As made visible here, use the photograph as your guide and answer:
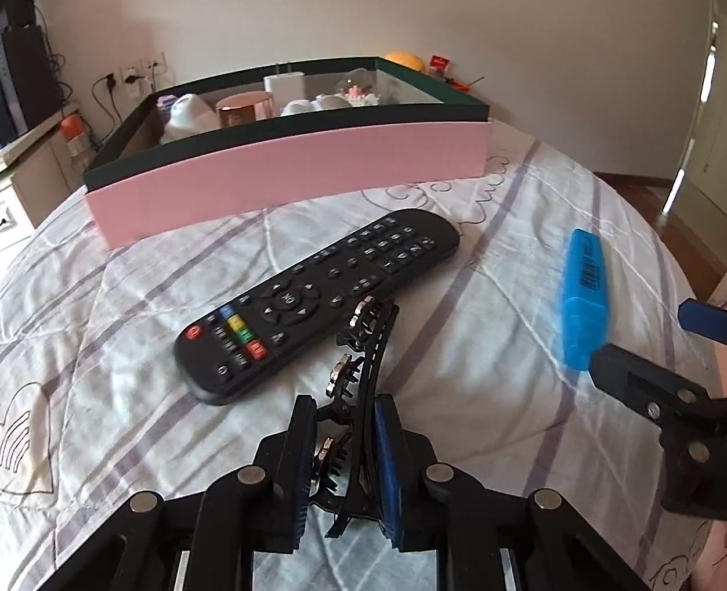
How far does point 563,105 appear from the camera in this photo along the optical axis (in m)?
1.469

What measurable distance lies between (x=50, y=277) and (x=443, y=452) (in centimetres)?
26.0

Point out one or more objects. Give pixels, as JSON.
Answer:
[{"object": "long black toothed hair clip", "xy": [358, 391]}]

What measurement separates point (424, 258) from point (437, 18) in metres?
1.436

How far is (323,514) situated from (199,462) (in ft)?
0.157

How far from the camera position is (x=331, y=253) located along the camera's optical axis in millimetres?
169

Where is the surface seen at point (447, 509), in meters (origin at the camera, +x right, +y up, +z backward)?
(0.018, -0.044, -0.063)

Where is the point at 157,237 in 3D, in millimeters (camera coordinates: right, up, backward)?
(-133, 40, -203)

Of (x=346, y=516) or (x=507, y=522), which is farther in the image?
(x=346, y=516)

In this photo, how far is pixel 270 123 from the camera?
189 millimetres

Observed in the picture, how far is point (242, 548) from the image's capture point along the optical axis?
0.051m

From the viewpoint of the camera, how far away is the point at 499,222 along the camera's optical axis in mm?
213

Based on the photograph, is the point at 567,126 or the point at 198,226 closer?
the point at 198,226

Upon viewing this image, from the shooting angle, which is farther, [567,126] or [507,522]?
[567,126]

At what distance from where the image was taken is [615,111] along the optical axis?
1542 mm

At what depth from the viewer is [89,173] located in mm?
164

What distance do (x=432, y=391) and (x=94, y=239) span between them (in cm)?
24.8

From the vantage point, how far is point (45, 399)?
0.115 metres
